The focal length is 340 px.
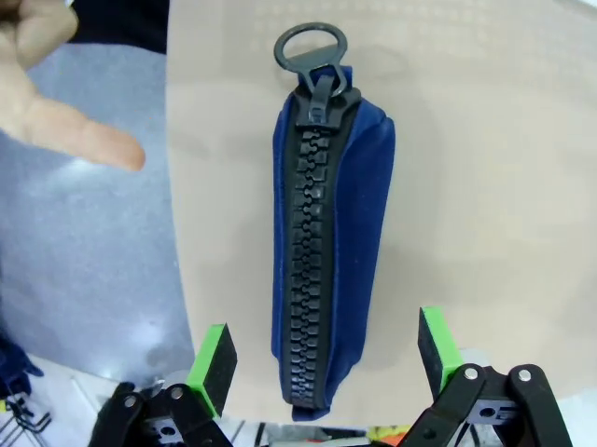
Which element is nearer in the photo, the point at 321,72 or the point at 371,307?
the point at 321,72

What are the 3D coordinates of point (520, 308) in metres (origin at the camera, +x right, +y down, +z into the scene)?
(0.196, 0.071, 0.254)

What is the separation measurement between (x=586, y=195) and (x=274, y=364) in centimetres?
32.2

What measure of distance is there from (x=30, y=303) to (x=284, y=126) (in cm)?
212.0

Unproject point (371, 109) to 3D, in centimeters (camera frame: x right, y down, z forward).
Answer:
(3.7, -6.3, 16.9)

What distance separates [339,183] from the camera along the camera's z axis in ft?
0.535

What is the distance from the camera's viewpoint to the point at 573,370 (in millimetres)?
266

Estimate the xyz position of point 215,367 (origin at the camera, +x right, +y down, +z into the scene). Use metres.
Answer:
(-0.031, 0.051, 0.115)

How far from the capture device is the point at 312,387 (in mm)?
184

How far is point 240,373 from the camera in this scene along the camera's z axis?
296 millimetres

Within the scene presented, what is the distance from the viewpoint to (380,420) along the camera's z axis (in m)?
0.298

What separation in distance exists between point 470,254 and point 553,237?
0.084 metres

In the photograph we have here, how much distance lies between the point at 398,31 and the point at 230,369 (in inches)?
9.40

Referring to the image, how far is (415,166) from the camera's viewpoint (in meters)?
0.234

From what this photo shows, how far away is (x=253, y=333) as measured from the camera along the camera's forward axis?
0.925 ft

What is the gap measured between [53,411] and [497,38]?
9.615 ft

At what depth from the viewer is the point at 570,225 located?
0.756 feet

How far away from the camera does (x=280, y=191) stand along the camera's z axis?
0.164 m

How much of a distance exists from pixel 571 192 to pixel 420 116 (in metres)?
0.154

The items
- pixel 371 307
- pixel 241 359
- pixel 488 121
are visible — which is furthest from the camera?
pixel 241 359

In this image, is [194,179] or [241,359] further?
[241,359]

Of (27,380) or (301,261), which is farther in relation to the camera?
(27,380)

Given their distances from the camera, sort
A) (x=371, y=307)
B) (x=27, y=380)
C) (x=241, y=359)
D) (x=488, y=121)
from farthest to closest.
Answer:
1. (x=27, y=380)
2. (x=241, y=359)
3. (x=371, y=307)
4. (x=488, y=121)
